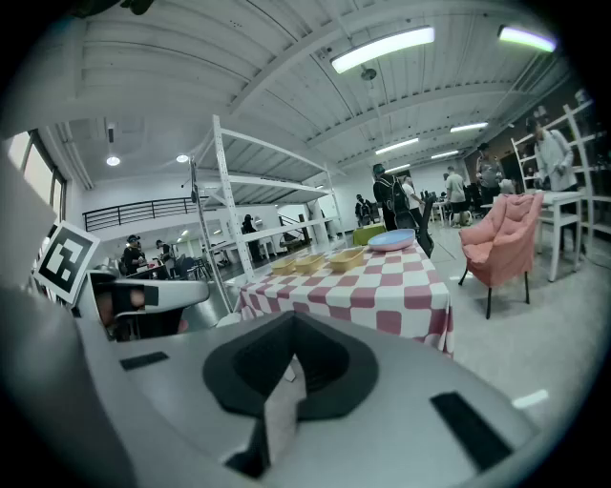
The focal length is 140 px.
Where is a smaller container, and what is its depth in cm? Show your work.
Location: (348, 263)
Edge pixels: (330, 265), (363, 254)
Size in the image = sqrt((363 - 330)**2 + (265 - 254)**2) = 35 px
True size ~ 15.1 cm
Depth = focal length * true size / size in the image = 140 * 15.1 / 35 = 60.4 cm
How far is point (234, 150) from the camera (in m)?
1.16
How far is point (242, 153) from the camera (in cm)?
127.0
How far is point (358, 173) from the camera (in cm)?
481.9
